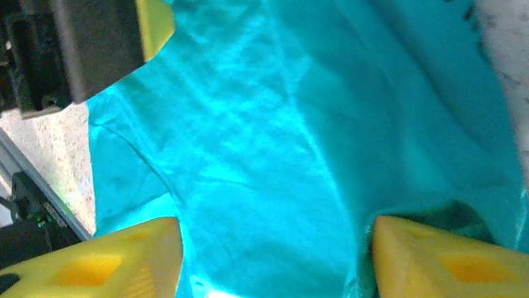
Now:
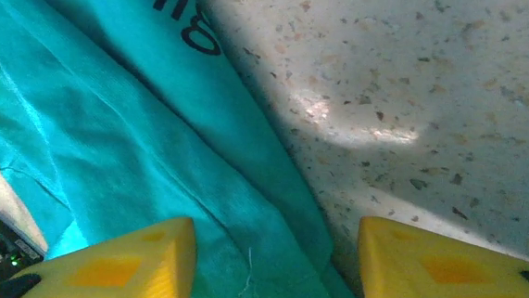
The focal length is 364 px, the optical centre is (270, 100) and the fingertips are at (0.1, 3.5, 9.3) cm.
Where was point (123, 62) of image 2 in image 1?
[414, 52]
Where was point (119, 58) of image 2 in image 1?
[410, 46]
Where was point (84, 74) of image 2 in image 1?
[380, 49]
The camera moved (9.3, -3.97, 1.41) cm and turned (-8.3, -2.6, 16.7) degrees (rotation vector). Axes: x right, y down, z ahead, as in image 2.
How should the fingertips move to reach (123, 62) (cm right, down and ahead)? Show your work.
Same point in image 1: (414, 52)
Lens distortion: small
Corrected for the turn = (414, 52) rotated by (8.3, 2.6, -16.7) degrees = (410, -49)
Disparity in x = 410 − 123 = 287 px
Pixels from centre = 410 − 270 = 140 px
Depth = (focal length × move right − pixels from centre × move ahead) / disparity = (364 × 9.3 − 140 × 1.41) / 287 = (3385.2 − 197.4) / 287 = 3187.8 / 287 = 11.1 cm
Right of the camera = (x − centre x) × depth / focal length = (123 − 270) × 11.1 / 364 = -4.5 cm
Down from the camera = (y − centre y) × depth / focal length = (62 − 100) × 11.1 / 364 = -1.2 cm
From the fingertips = (right, down, depth) − fingertips = (-4.5, -1.2, 11.1) − (0.1, 3.5, 9.3) = (-4.6, -4.7, 1.8) cm
If I closed now, would that point be between the fingertips? no
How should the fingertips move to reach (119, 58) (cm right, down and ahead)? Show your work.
Same point in image 1: (410, 46)
Lens distortion: small
Corrected for the turn = (410, 46) rotated by (8.3, 2.6, -16.7) degrees = (405, -54)
Disparity in x = 405 − 119 = 286 px
Pixels from centre = 405 − 270 = 135 px
Depth = (focal length × move right − pixels from centre × move ahead) / disparity = (364 × 9.3 − 135 × 1.41) / 286 = (3385.2 − 190.35) / 286 = 3194.85 / 286 = 11.2 cm
Right of the camera = (x − centre x) × depth / focal length = (119 − 270) × 11.2 / 364 = -4.6 cm
Down from the camera = (y − centre y) × depth / focal length = (58 − 100) × 11.2 / 364 = -1.3 cm
From the fingertips = (right, down, depth) − fingertips = (-4.6, -1.3, 11.2) − (0.1, 3.5, 9.3) = (-4.7, -4.8, 1.9) cm
If I closed now, would that point be between the fingertips? no
